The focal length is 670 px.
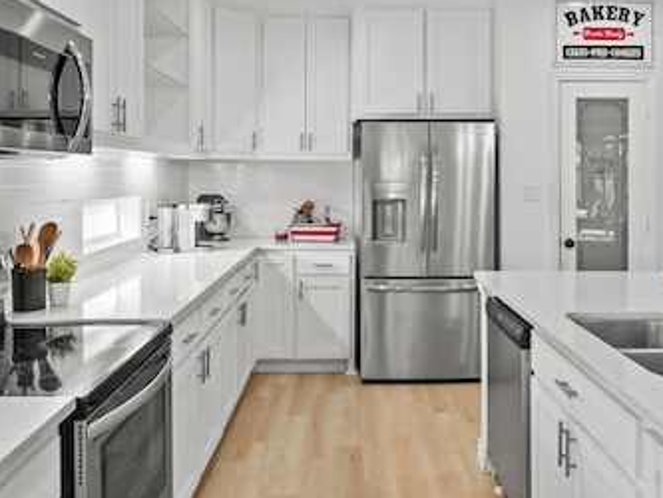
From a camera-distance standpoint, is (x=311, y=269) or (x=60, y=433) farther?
(x=311, y=269)

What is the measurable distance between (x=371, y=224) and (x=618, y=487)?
3.06 metres

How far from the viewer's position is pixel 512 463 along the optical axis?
2604 millimetres

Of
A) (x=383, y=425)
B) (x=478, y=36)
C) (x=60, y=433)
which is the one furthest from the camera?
(x=478, y=36)

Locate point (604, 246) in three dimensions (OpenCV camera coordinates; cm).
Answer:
(190, -2, 455)

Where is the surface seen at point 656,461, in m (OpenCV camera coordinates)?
(0.68, 0.44, 1.41)

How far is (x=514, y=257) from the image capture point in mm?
4517

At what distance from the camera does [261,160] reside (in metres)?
5.05

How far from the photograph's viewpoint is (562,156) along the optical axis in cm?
448

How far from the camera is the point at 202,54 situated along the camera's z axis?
174 inches

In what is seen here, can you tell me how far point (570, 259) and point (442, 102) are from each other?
141cm

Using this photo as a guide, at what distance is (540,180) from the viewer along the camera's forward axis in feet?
14.7

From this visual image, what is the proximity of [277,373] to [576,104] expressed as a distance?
9.30 ft

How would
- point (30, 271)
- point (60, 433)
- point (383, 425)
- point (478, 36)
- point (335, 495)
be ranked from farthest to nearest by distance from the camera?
point (478, 36) → point (383, 425) → point (335, 495) → point (30, 271) → point (60, 433)

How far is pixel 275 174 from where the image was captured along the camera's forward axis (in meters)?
5.30

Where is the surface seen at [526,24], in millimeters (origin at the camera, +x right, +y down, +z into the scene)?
(1339, -1535, 4383)

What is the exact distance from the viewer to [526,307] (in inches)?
91.7

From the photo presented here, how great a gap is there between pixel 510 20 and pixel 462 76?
496mm

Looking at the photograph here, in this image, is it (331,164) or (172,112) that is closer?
(172,112)

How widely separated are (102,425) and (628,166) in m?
3.99

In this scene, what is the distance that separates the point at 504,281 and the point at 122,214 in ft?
6.99

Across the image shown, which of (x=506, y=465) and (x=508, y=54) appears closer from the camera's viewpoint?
(x=506, y=465)

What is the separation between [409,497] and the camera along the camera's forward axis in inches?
117
